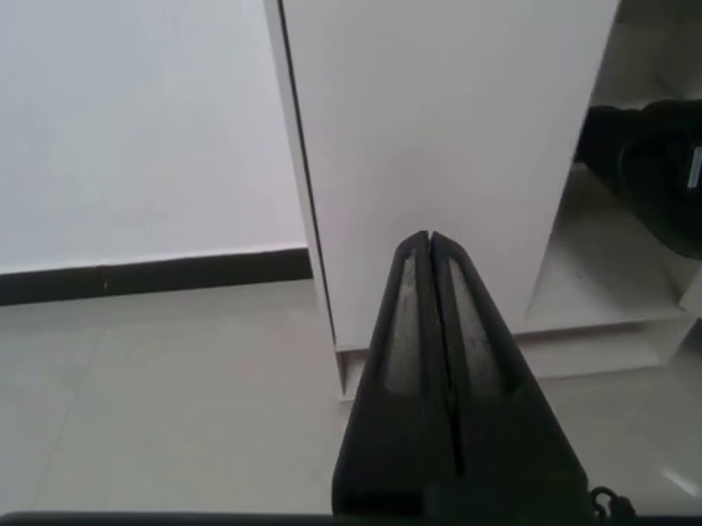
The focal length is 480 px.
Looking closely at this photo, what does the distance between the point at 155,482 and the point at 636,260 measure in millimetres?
771

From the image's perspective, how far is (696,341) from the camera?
75.3 cm

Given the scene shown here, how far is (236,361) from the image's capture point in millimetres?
783

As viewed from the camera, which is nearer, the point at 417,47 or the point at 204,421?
the point at 417,47

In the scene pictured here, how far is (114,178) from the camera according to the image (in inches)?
29.31

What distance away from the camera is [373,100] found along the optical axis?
1.302 ft

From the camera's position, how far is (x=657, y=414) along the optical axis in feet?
2.234

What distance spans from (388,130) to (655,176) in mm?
259

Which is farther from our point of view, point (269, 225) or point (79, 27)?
point (269, 225)

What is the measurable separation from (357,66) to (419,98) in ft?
0.193

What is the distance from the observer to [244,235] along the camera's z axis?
0.827 metres

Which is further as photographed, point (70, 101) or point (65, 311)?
point (65, 311)

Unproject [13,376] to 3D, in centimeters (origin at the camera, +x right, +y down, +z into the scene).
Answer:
(-53.9, 18.2, 79.2)

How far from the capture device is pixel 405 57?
376 millimetres

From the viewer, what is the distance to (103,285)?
0.860 metres

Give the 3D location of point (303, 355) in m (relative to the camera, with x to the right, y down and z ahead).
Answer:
(-0.078, 0.152, 0.781)

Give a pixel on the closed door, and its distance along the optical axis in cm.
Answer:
[436, 132], 42.1 cm

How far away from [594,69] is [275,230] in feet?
1.837
